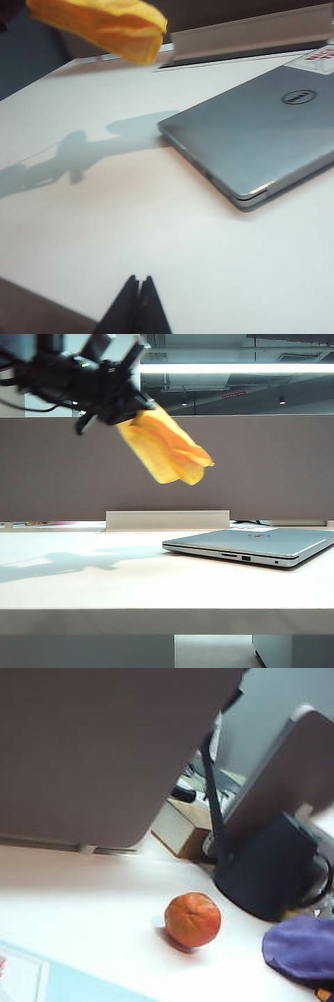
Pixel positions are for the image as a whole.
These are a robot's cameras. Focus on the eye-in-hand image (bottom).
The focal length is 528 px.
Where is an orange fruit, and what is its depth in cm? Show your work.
Location: (194, 919)
Opposite edges: (169, 942), (211, 900)
Size in pixels = √((211 − 169)² + (942 − 900)²) = 59 px
True size ≈ 8.5 cm
Depth = focal length × true size ÷ size in pixels = 528 × 8.5 ÷ 59 = 76.1 cm
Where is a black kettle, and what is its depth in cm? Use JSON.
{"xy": [273, 869], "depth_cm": 97.8}
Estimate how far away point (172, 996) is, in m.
0.630
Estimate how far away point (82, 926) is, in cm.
66.0
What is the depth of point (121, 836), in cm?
86.1
